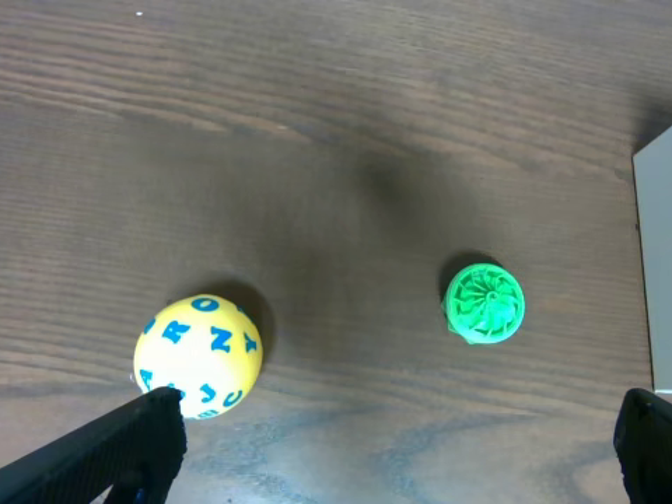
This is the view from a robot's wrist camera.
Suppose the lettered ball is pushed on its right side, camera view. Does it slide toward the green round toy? no
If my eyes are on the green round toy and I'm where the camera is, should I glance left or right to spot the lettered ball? left
